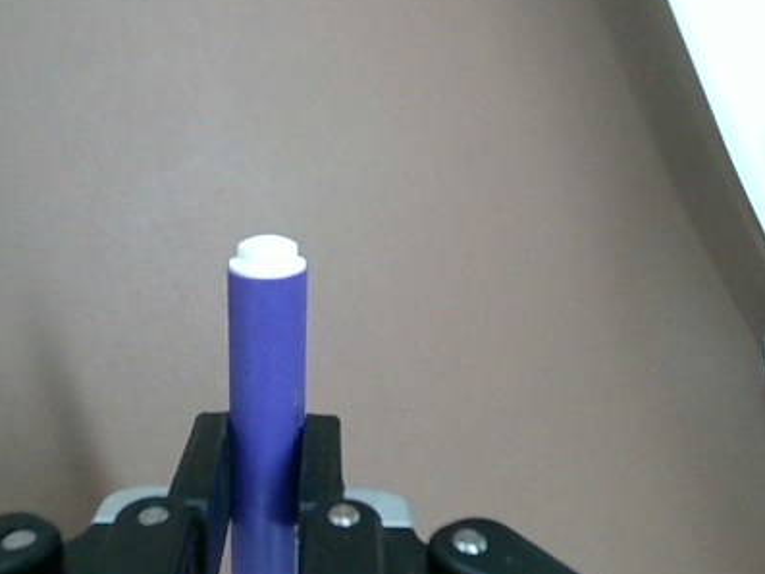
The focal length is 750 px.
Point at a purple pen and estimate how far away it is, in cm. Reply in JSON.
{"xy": [270, 268], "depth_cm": 14.3}
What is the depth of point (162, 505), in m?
0.12
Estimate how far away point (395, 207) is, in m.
0.43
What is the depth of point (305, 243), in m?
0.41
